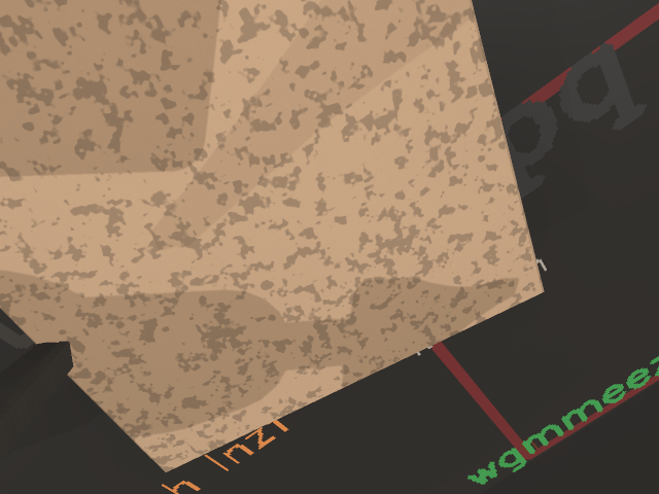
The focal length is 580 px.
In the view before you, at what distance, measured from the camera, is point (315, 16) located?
106 mm

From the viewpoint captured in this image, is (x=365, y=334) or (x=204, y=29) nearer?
(x=204, y=29)

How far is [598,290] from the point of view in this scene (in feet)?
0.63

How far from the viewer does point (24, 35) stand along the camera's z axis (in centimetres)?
9.7

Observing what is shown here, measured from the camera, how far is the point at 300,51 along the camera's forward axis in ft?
0.35

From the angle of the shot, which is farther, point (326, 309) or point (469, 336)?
point (469, 336)

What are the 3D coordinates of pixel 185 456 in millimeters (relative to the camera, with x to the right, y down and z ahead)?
(-39, 56, 155)

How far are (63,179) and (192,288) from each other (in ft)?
0.12

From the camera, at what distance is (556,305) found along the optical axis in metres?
0.19

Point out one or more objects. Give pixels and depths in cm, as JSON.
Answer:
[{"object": "box", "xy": [249, 200], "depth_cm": 12.1}]

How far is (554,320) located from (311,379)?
9.2 cm

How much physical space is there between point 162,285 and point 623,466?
66.59 inches

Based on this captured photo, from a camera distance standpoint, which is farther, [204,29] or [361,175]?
[361,175]

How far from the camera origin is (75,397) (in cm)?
16.7

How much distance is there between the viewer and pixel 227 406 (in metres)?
0.15

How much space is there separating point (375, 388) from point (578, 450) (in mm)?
1438

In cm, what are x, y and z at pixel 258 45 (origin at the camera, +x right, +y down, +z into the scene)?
(-1.3, -3.7, 10.6)

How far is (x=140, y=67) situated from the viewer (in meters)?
0.10
